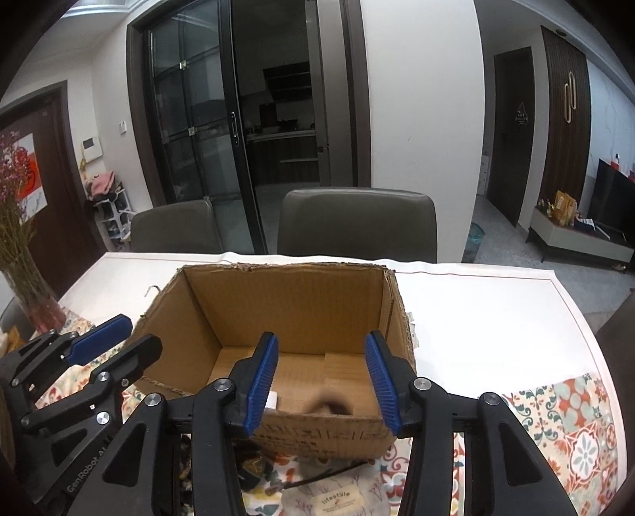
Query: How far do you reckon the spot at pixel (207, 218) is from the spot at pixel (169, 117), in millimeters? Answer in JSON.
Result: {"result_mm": 1311}
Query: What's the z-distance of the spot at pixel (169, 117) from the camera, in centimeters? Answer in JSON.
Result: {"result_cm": 117.2}
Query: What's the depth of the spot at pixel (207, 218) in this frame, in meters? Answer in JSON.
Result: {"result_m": 0.584}
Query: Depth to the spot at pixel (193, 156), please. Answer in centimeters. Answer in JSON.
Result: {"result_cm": 134.5}
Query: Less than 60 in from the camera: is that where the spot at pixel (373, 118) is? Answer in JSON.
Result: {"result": true}
